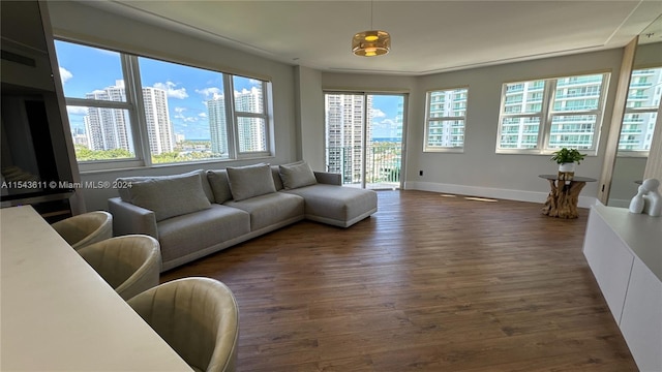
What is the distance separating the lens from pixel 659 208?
6.65 feet

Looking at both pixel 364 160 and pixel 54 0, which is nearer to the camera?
pixel 54 0

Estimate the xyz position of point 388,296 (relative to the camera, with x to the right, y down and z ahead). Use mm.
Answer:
(444, 851, 2043)

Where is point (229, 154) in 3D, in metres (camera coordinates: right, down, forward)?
(-1.55, -0.48, 4.04)

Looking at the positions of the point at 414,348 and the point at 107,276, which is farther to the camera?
the point at 414,348

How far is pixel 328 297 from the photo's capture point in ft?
6.68

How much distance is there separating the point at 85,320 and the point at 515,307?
236 centimetres

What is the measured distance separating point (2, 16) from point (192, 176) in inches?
67.4

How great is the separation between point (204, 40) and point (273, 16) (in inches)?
49.3

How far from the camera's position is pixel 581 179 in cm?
370

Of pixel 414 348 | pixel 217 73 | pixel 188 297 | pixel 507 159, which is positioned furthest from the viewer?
pixel 507 159

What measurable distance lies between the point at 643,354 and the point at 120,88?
14.7ft

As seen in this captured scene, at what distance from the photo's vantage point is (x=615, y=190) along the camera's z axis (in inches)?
140

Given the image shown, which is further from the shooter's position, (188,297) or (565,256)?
(565,256)

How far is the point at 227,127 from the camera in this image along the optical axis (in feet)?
13.0

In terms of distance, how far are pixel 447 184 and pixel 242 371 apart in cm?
519

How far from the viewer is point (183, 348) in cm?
89

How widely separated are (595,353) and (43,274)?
257 cm

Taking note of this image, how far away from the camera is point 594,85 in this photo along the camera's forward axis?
13.5 feet

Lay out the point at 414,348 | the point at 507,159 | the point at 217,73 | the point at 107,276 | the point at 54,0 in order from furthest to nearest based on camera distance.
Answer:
the point at 507,159 → the point at 217,73 → the point at 54,0 → the point at 414,348 → the point at 107,276

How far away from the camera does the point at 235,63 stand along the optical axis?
3.85m

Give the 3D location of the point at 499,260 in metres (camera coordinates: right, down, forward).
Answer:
(1.65, 0.74, 2.59)

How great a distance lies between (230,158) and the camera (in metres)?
4.04
